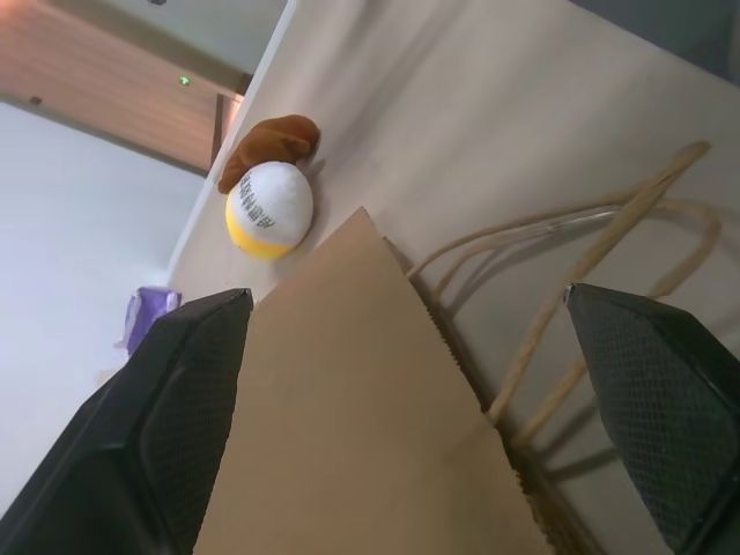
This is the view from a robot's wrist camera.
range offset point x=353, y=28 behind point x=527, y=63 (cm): 20.8
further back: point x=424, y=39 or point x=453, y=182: point x=424, y=39
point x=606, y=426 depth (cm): 8.6
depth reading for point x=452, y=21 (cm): 26.9
